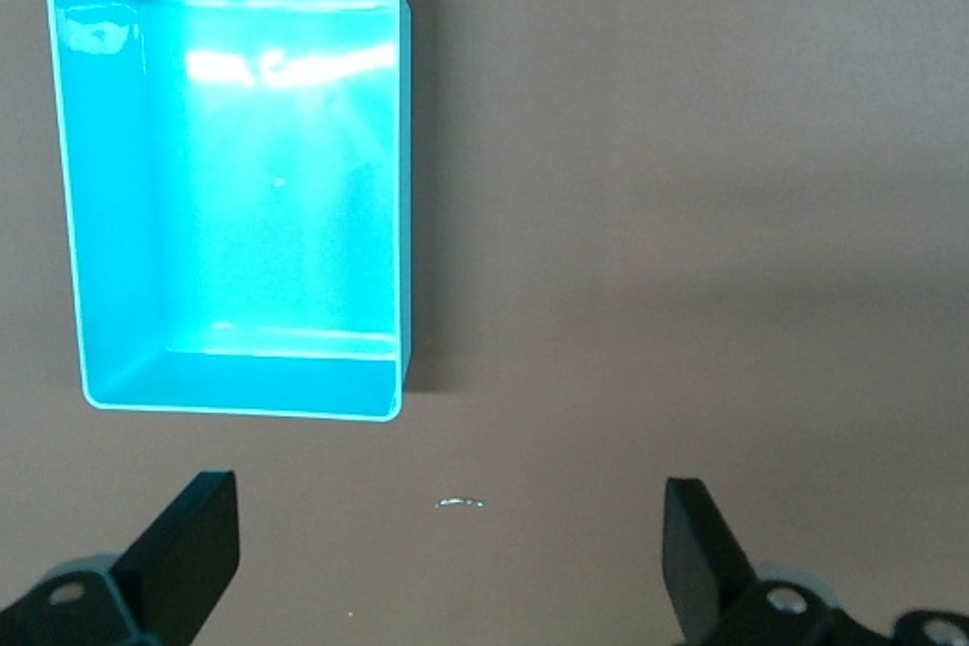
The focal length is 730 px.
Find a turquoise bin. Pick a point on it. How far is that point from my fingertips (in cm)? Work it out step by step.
Where the fingertips would meet: at (453, 518), depth: about 16.4 cm
Turquoise bin: at (234, 96), depth: about 58.9 cm
Forward = object depth - fingertip depth = 58.9 - 16.4 = 42.5 cm
Right of the fingertips: about -20.6 cm
Down from the fingertips: about -18.4 cm
Distance = sqrt(forward^2 + right^2 + down^2) = sqrt(42.5^2 + (-20.6)^2 + (-18.4)^2) = 50.7 cm
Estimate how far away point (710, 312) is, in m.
0.61
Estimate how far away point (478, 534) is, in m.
0.65
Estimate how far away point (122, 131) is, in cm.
56.2
